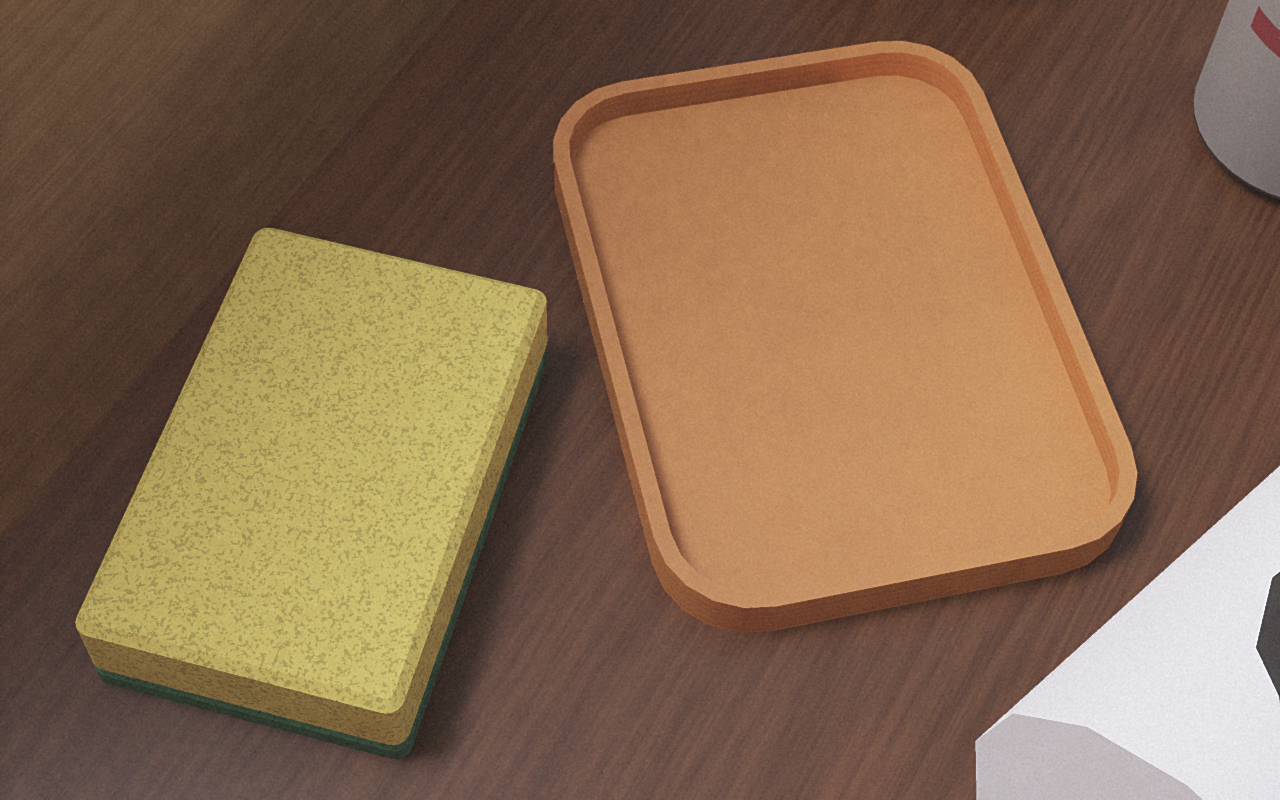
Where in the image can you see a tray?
(834,337)

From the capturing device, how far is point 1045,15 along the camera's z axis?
0.510m

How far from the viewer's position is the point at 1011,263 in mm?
464

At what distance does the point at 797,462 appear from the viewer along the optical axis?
0.434m

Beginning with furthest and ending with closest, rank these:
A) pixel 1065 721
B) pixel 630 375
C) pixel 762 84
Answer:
1. pixel 762 84
2. pixel 630 375
3. pixel 1065 721

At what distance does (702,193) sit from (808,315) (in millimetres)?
41

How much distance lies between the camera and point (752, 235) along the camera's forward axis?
0.466 metres

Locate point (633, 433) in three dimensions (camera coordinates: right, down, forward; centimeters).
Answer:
(-0.1, 0.7, 42.7)

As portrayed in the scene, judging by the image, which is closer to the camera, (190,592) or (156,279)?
(190,592)

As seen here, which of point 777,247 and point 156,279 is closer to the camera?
point 777,247

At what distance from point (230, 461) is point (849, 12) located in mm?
202

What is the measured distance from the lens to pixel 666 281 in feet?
1.505

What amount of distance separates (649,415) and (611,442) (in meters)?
0.010

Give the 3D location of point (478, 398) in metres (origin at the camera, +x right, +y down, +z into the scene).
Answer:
(-0.033, 0.000, 0.415)

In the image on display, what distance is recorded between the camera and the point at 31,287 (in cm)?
52.7

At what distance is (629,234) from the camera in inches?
18.33

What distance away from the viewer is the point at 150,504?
0.399m
